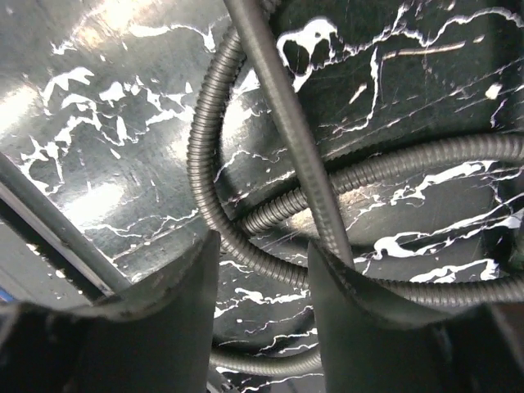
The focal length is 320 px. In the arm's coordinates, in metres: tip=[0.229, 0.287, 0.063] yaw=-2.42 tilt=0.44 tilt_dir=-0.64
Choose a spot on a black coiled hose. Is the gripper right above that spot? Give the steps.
Black coiled hose: at (508, 288)
Going straight down, the gripper lands at: (268, 204)
Offset right in the picture ≈ 0.140 m
Offset up in the picture ≈ -0.044 m
Picture right, in the arm's axes = (cos(yaw), sin(yaw)) = (cos(-2.42), sin(-2.42)) = (-0.751, -0.661)
Picture up, in the arm's axes = (-sin(yaw), cos(yaw)) = (0.661, -0.751)
Move = offset right · picture right + offset up · picture up = 0.140 · (-0.751, -0.661) + (-0.044) · (0.661, -0.751) = (-0.134, -0.059) m
New position = tip + move = (0.229, 0.287) + (-0.134, -0.059) = (0.095, 0.228) m
Length of the move = √((-0.134)² + (-0.059)²) = 0.146 m
Lined up (within 0.02 m)? 0.146 ≥ 0.02, so no
